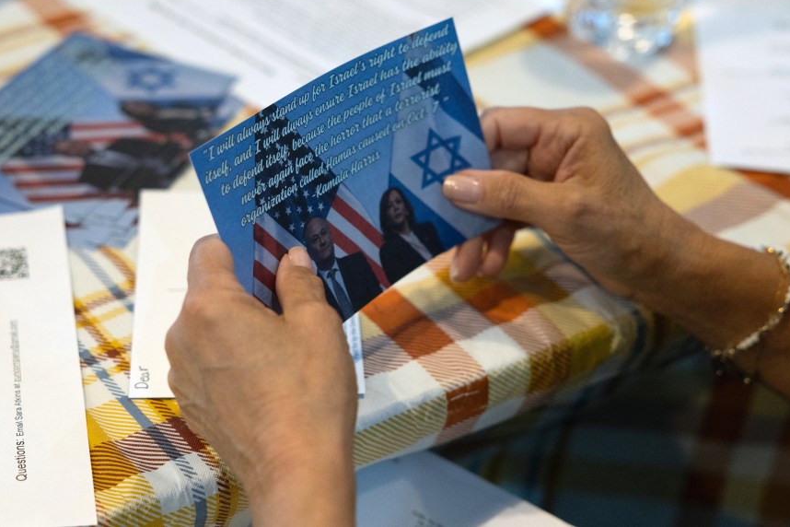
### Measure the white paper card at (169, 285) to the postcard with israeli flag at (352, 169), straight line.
approx. 11.8 centimeters

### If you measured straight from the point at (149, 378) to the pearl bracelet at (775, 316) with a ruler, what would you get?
approx. 32.6 centimeters

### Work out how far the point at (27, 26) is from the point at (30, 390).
approx. 32.5 centimeters

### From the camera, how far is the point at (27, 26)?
approx. 90.5 centimeters

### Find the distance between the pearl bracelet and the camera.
approx. 74.2 centimeters

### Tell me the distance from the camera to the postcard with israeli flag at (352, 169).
approx. 67.1 centimeters

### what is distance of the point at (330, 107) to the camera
approx. 65.0 centimeters

